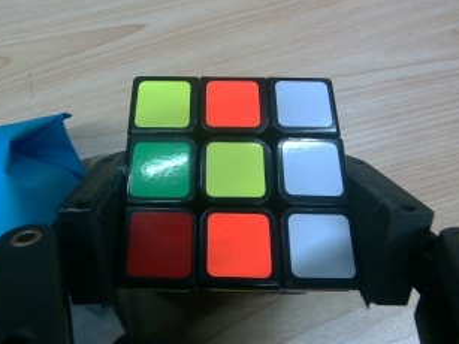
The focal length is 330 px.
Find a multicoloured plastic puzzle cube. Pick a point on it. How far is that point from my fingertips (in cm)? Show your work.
Where the fingertips would meet: pixel (226, 186), depth ≈ 11.4 cm
Multicoloured plastic puzzle cube: pixel (239, 225), depth ≈ 8.5 cm
Ahead = object depth - fingertip depth = 8.5 - 11.4 = -2.9 cm
Right of the fingertips ≈ 0.1 cm
Down from the fingertips ≈ 0.8 cm
Distance = sqrt(ahead^2 + right^2 + down^2) = sqrt((-2.9)^2 + 0.1^2 + 0.8^2) = 3.0 cm
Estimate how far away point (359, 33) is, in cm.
16.7
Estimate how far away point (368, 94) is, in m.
0.154
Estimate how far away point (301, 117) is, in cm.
9.6
